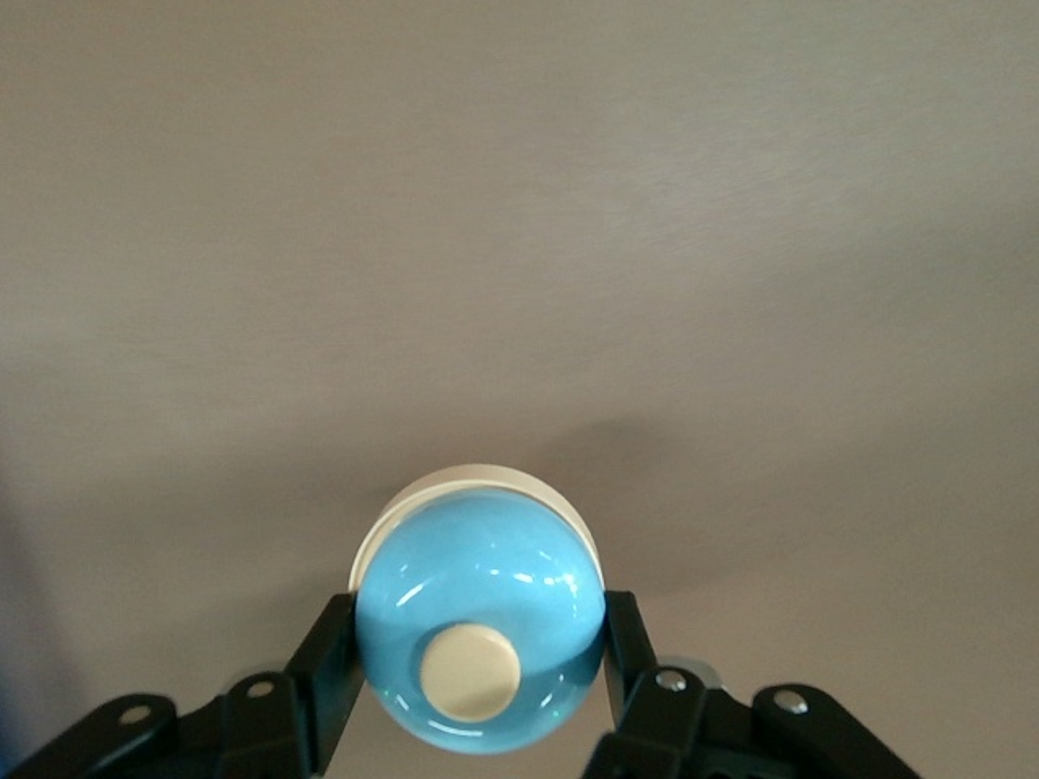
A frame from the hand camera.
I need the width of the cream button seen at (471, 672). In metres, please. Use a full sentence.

The width across the cream button seen at (471, 672) works out to 0.019 metres.

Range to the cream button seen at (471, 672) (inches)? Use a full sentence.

From where the picture was taken, the cream button seen at (471, 672) is about 4.6 inches away.

